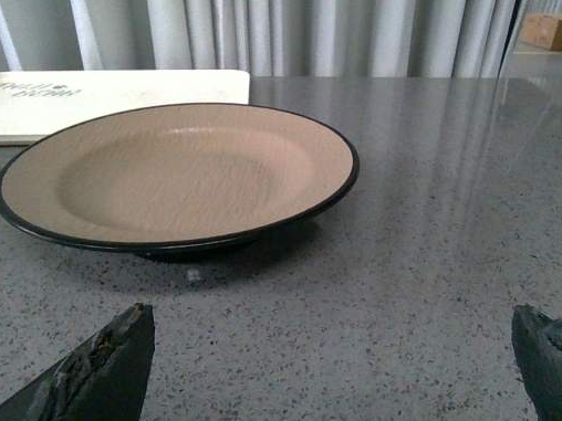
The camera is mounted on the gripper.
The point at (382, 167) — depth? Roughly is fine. 396 mm
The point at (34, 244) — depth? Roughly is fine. 283 mm
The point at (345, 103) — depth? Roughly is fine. 578 mm
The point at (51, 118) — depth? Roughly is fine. 501 mm
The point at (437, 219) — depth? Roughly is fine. 317 mm
